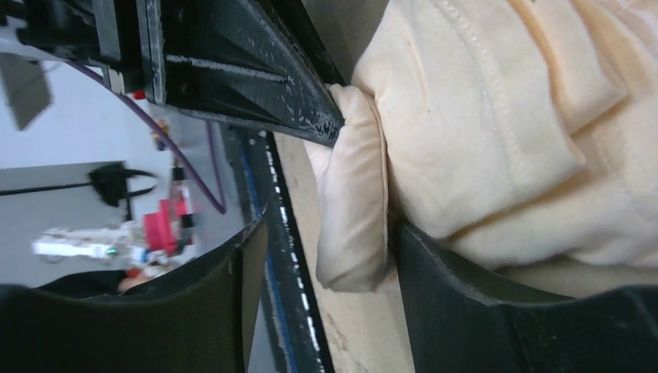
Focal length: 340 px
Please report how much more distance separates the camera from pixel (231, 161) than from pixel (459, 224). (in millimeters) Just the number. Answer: 269
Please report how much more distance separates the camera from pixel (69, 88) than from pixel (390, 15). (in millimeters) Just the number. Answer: 2227
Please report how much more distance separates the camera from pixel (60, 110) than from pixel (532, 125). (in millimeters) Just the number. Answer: 2247
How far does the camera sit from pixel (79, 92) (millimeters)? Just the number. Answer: 2373
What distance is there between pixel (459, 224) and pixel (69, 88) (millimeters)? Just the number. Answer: 3039
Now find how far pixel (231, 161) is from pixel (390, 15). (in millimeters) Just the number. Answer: 294
